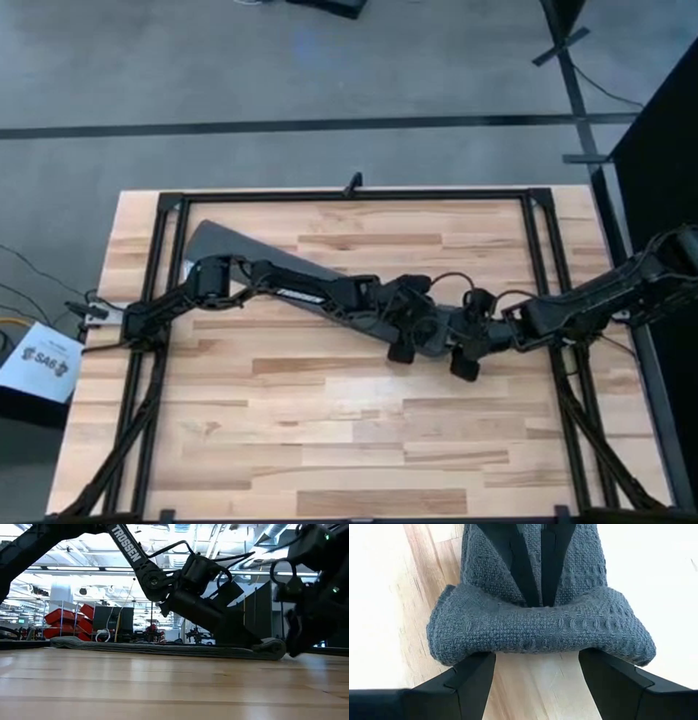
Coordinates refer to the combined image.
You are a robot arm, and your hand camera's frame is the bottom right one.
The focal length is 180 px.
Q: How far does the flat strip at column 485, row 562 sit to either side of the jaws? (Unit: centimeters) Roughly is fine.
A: For the flat strip at column 485, row 562: 3 centimeters to the left.
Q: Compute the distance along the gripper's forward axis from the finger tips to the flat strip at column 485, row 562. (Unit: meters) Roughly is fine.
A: The flat strip at column 485, row 562: 0.02 meters.
